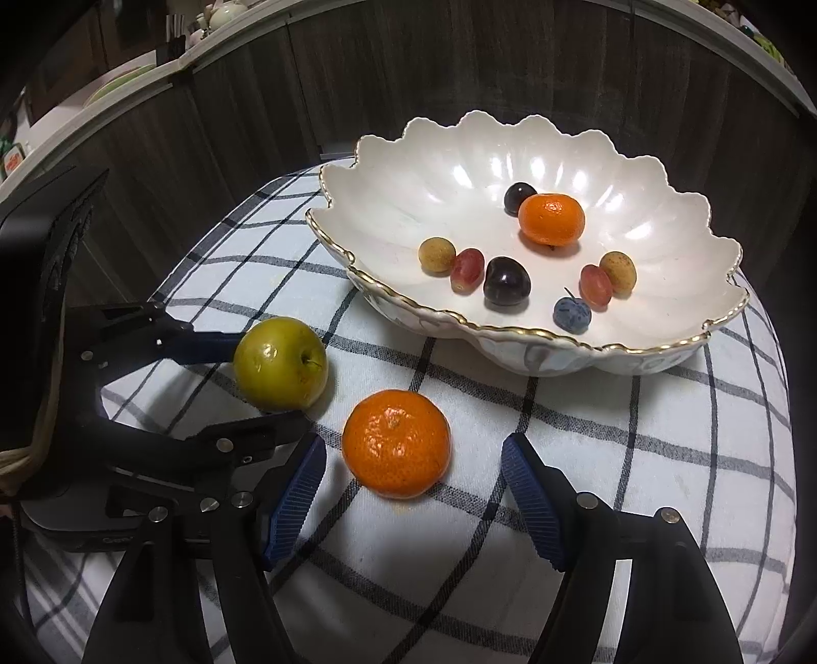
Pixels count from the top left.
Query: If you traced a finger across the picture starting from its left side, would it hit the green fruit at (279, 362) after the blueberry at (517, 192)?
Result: No.
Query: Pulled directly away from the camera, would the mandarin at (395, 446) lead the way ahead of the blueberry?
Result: No.
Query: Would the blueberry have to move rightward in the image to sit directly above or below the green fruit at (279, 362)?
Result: No.
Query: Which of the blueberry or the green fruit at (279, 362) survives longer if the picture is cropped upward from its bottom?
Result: The blueberry.
